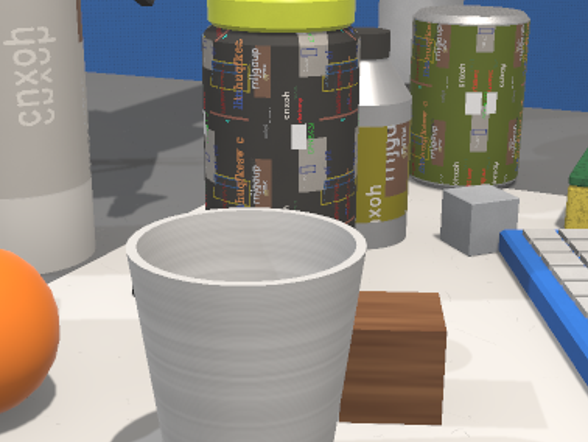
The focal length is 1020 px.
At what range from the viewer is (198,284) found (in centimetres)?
27.0

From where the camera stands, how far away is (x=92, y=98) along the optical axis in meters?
0.94

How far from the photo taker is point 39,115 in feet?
1.59

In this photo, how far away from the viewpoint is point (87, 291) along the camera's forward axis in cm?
48.4

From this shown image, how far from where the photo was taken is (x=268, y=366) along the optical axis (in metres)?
0.28

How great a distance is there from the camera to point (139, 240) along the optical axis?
0.999 ft

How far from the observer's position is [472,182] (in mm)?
646

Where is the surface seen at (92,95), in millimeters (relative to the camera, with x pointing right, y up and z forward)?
(-187, 116, 952)

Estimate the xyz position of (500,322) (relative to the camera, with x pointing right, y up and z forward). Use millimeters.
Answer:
(92, -45, 451)

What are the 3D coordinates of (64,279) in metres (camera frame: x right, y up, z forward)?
(-0.112, -0.029, 0.499)

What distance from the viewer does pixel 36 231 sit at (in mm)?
499

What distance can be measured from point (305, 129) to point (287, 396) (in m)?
0.19

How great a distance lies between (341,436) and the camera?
35.5cm
